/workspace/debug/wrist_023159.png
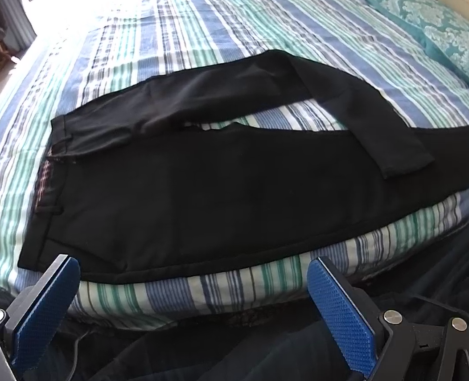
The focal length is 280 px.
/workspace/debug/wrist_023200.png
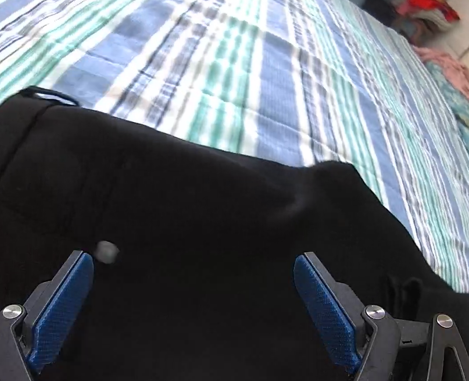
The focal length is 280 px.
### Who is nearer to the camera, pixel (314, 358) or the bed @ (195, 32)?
pixel (314, 358)

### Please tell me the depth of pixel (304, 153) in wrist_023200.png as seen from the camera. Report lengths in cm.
29.5 centimetres

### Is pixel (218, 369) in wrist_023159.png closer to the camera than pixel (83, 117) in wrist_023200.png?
no

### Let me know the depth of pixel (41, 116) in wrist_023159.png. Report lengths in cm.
51.8 centimetres

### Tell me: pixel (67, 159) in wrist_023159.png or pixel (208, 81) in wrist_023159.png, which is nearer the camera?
pixel (67, 159) in wrist_023159.png

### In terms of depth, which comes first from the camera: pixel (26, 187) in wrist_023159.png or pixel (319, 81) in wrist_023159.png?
pixel (26, 187) in wrist_023159.png

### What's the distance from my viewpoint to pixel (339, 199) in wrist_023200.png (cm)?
23.6 centimetres

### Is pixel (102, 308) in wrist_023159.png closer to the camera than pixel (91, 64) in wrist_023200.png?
no

